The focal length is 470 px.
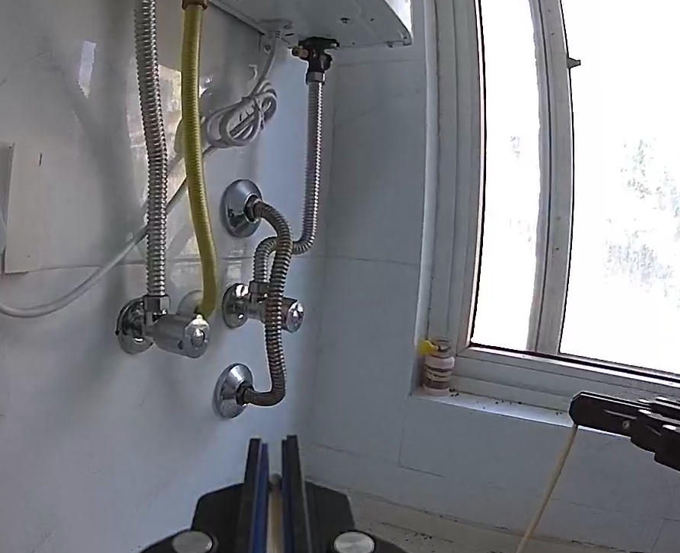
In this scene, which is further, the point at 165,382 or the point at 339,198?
the point at 339,198

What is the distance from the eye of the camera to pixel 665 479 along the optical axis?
0.501 m

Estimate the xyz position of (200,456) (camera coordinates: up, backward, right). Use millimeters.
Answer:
(-199, -475, -154)

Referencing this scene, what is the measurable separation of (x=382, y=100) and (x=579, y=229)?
1.187ft

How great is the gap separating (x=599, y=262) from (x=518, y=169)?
19.3 centimetres

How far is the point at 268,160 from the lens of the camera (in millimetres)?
545

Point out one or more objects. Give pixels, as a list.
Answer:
- pale chopstick (277, 542)

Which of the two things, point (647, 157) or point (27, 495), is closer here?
point (27, 495)

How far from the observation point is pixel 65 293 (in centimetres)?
30.8

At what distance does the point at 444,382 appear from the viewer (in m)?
0.677

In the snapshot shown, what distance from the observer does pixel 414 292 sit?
660 millimetres

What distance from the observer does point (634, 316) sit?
0.641 m

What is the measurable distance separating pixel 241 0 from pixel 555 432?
65.1 cm

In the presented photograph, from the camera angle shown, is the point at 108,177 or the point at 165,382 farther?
the point at 165,382

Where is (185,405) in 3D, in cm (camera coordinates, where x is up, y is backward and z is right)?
(-13.2, -44.8, -15.8)

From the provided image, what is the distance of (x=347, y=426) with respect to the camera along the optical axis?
0.709 metres

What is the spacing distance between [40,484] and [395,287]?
51.8 cm

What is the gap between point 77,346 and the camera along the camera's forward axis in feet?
1.062
